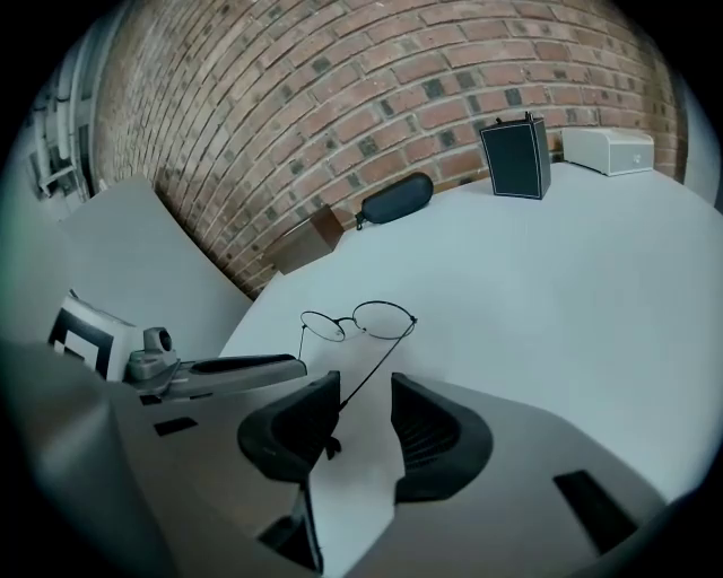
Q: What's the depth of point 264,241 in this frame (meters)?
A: Maybe 0.567 m.
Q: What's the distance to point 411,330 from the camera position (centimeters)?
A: I'd estimate 16.4 cm.
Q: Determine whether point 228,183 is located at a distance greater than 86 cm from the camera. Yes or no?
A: No
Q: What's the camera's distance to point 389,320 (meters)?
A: 0.187 m.
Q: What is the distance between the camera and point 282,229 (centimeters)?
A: Its depth is about 52.6 cm.
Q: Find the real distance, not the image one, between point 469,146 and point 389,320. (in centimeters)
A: roughly 43.3 cm
